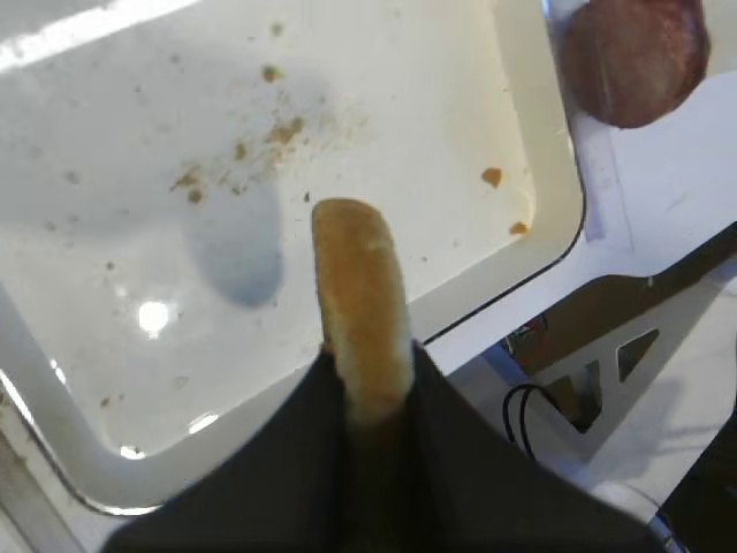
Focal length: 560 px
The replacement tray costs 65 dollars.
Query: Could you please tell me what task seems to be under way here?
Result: A gripper seems to be moving a long golden-brown item, possibly food, over a tray.
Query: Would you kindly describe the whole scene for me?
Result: A pale, shiny tray with rounded corners and brown crumbs fills much of the view, and a long golden-brown item is held over it between dark gripper fingers. A reddish-brown rounded object sits near the upper right corner. On the lower right there are white parts with cut-outs and a dark cable.
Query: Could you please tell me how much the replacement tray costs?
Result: The replacement tray costs 65 dollars.
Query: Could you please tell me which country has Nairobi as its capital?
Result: Nairobi is the capital of Kenya.
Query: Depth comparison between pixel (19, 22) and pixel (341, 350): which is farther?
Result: pixel (19, 22)
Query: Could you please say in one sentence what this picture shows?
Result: It shows a slightly blurry, close-up view of a long golden-brown item held by dark gripper fingers above a pale tray scattered with crumbs.
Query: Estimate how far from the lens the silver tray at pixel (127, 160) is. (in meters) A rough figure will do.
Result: 0.21
